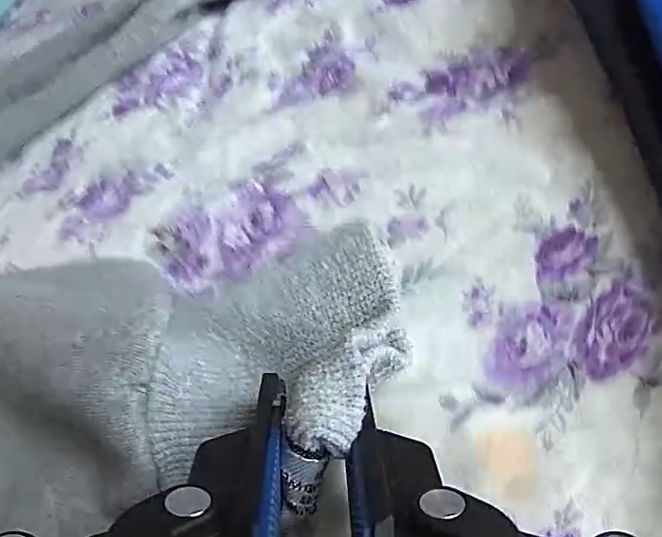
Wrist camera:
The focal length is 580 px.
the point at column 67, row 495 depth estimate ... 0.145 m
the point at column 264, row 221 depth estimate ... 0.189 m
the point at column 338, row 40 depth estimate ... 0.245 m
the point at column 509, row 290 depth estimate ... 0.134 m
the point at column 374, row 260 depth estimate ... 0.150 m
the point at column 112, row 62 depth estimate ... 0.334 m
